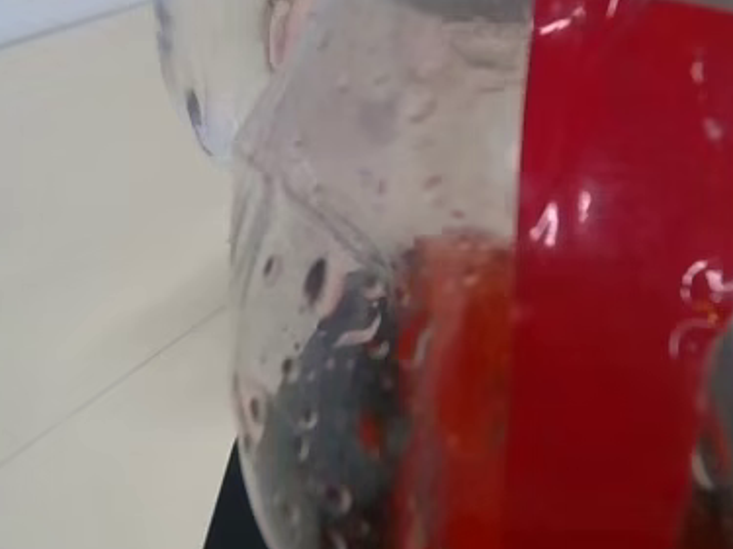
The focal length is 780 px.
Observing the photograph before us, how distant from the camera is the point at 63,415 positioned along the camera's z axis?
0.303 metres

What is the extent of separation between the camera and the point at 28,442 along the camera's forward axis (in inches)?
11.57

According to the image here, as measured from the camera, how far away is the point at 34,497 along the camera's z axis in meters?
0.270

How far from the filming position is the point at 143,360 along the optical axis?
0.324 metres

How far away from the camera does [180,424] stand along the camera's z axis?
291 millimetres

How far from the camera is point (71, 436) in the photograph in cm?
29.1
